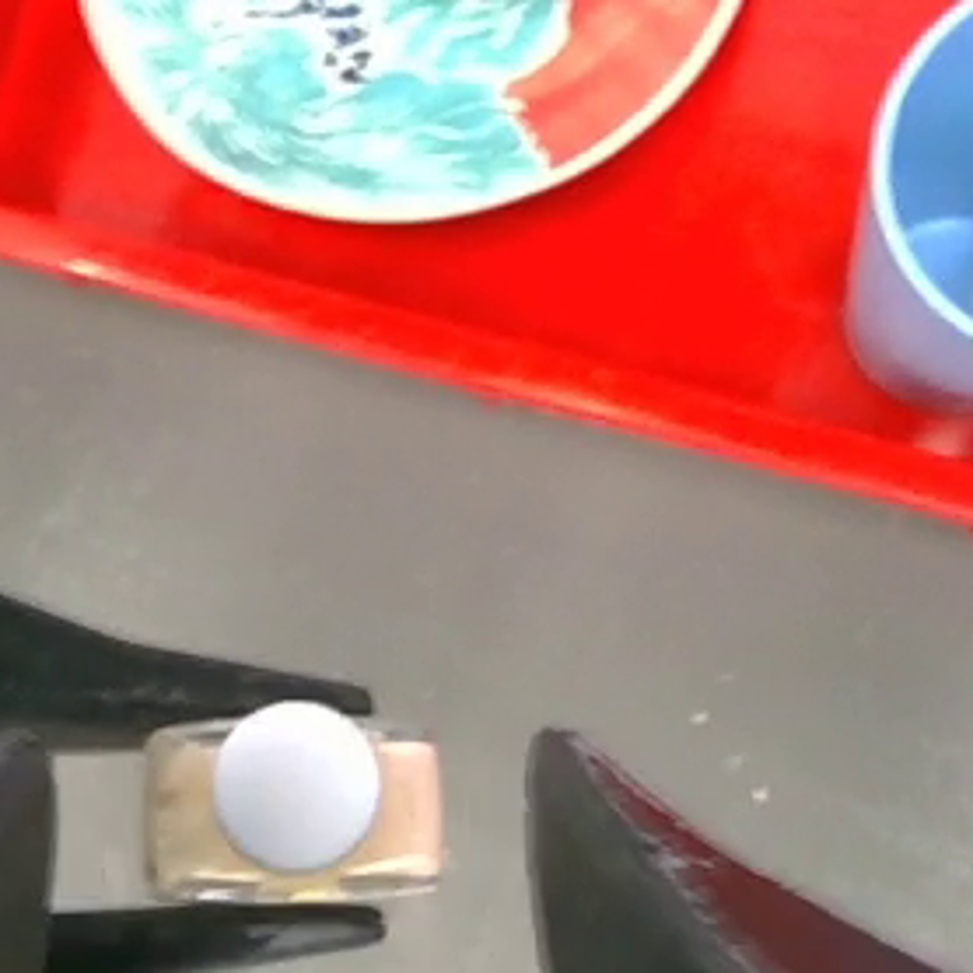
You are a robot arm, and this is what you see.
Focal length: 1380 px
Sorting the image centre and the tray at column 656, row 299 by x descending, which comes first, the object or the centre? the object
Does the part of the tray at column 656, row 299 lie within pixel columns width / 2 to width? yes
